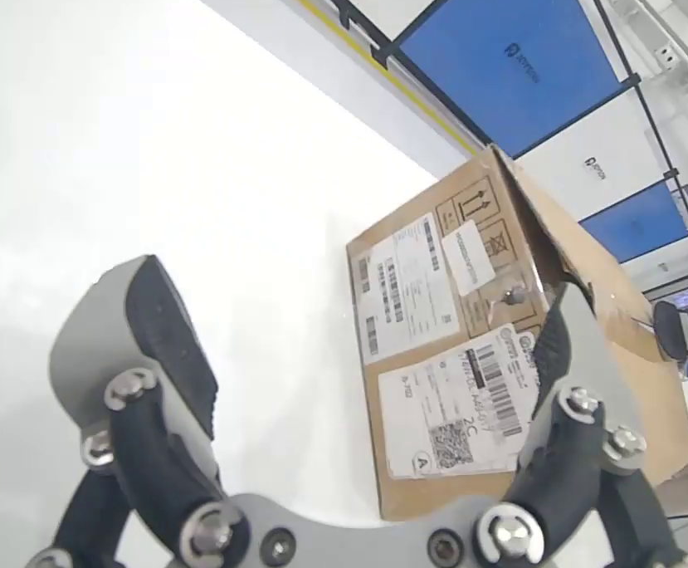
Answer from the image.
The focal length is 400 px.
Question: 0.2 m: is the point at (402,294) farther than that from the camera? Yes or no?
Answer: yes

